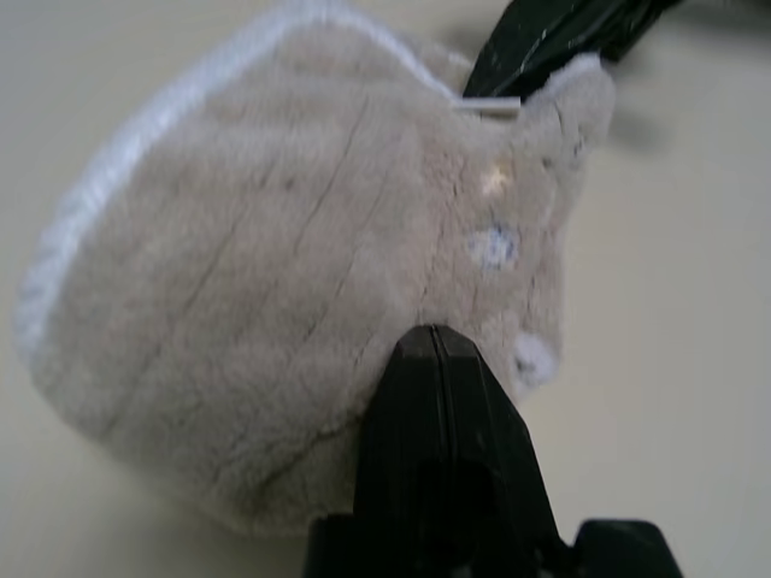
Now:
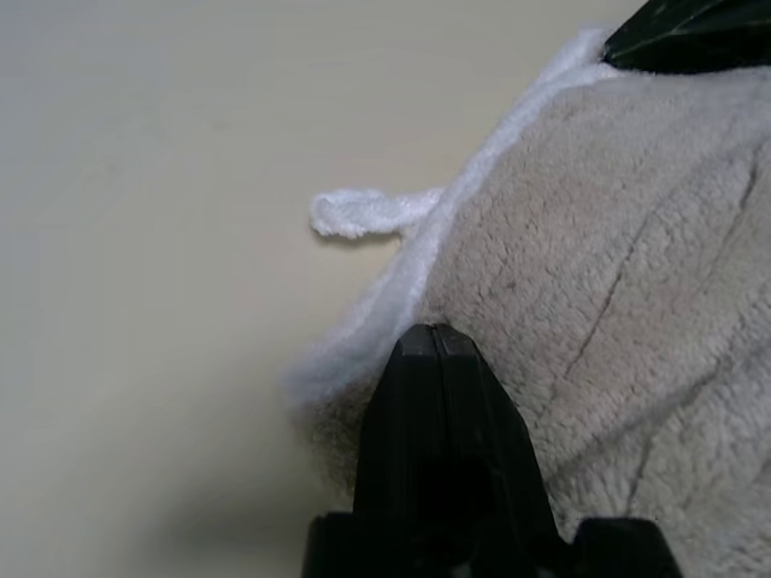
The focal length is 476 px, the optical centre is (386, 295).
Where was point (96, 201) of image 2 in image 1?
out of view
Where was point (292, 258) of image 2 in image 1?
hidden
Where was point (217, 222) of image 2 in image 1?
out of view
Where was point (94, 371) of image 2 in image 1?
out of view
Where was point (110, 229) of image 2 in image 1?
out of view
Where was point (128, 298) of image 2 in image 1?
out of view
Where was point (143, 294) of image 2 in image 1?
out of view
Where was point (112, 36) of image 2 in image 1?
out of view
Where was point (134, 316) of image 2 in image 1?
out of view
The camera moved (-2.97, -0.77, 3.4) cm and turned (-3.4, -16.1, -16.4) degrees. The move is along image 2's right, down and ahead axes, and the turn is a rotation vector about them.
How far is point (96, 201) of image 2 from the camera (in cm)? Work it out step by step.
In image 1: out of view, so can't triangulate
Depth ≈ 17.1 cm
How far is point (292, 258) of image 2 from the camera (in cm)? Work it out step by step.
In image 1: hidden, so can't triangulate
Depth ≈ 14.8 cm
